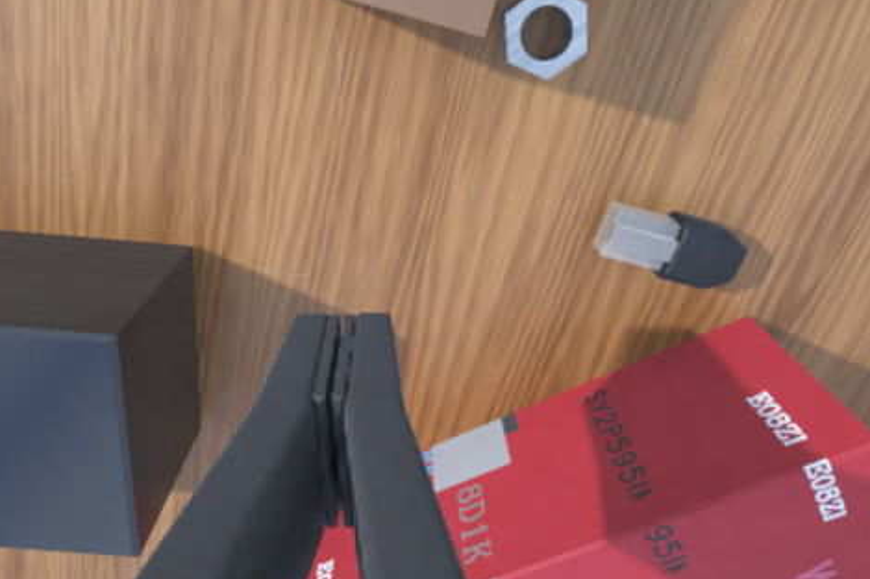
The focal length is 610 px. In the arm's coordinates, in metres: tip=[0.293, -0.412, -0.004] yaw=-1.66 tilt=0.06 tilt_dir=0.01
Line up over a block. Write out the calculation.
Block: pixel (56, 387)
Going straight down, the gripper lands at: (368, 239)
Error right in the image ≈ -0.056 m
Error up in the image ≈ -0.011 m
Image right, in the arm's axes = (cos(yaw), sin(yaw)) = (cos(-1.66), sin(-1.66)) = (-0.089, -0.996)
Image up, in the arm's axes = (-sin(yaw), cos(yaw)) = (0.996, -0.089)
Move = error right × image right + error up × image up = -0.056 × (-0.089, -0.996) + (-0.011) × (0.996, -0.089) = (-0.006, 0.057) m
New position = tip + move = (0.293, -0.412) + (-0.006, 0.057) = (0.287, -0.355) m
Length of the move = √((-0.006)² + 0.057²) = 0.057 m
Lined up to begin with (within 0.02 m)? 0.057 ≥ 0.02, so no
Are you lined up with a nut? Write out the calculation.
Nut: pixel (569, 37)
Going straight down, the gripper lands at: (368, 239)
Error right in the image ≈ 0.043 m
Error up in the image ≈ 0.047 m
Image right, in the arm's axes = (cos(yaw), sin(yaw)) = (cos(-1.66), sin(-1.66)) = (-0.089, -0.996)
Image up, in the arm's axes = (-sin(yaw), cos(yaw)) = (0.996, -0.089)
Move = error right × image right + error up × image up = 0.043 × (-0.089, -0.996) + 0.047 × (0.996, -0.089) = (0.043, -0.047) m
New position = tip + move = (0.293, -0.412) + (0.043, -0.047) = (0.336, -0.459) m
Length of the move = √(0.043² + (-0.047)²) = 0.064 m
Lined up (within 0.02 m)? 0.064 ≥ 0.02, so no
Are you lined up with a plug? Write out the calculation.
Plug: pixel (671, 245)
Going straight down, the gripper lands at: (368, 239)
Error right in the image ≈ 0.069 m
Error up in the image ≈ 0.002 m
Image right, in the arm's axes = (cos(yaw), sin(yaw)) = (cos(-1.66), sin(-1.66)) = (-0.089, -0.996)
Image up, in the arm's axes = (-sin(yaw), cos(yaw)) = (0.996, -0.089)
Move = error right × image right + error up × image up = 0.069 × (-0.089, -0.996) + 0.002 × (0.996, -0.089) = (-0.004, -0.069) m
New position = tip + move = (0.293, -0.412) + (-0.004, -0.069) = (0.289, -0.481) m
Length of the move = √((-0.004)² + (-0.069)²) = 0.069 m
Lined up (within 0.02 m)? 0.069 ≥ 0.02, so no
